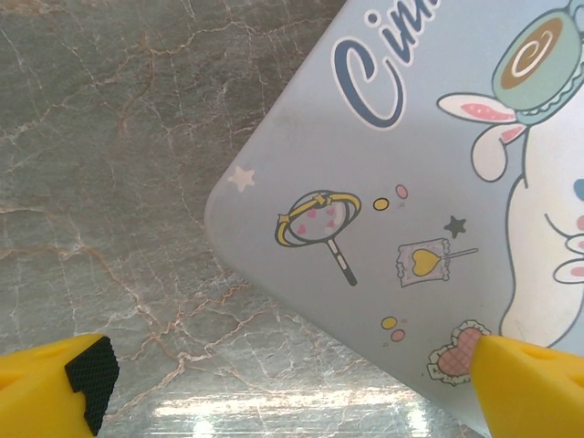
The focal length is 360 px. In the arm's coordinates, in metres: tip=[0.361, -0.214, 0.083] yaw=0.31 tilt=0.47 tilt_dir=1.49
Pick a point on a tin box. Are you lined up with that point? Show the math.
Tin box: pixel (411, 182)
Where the gripper would land: (264, 293)
Gap right in the image ~ 0.030 m
Gap up in the image ~ 0.044 m
Image right, in the arm's axes = (cos(yaw), sin(yaw)) = (cos(0.31), sin(0.31)) = (0.952, 0.305)
Image up, in the arm's axes = (-sin(yaw), cos(yaw)) = (-0.305, 0.952)
Move = gap right * image right + gap up * image up = 0.030 * (0.952, 0.305) + 0.044 * (-0.305, 0.952) = (0.015, 0.051) m
Target = tip + move = (0.361, -0.214) + (0.015, 0.051) = (0.376, -0.163) m
Distance to move = sqrt(0.015**2 + 0.051**2) = 0.053 m
Lined up (within 0.02 m)? 0.053 >= 0.02, so no
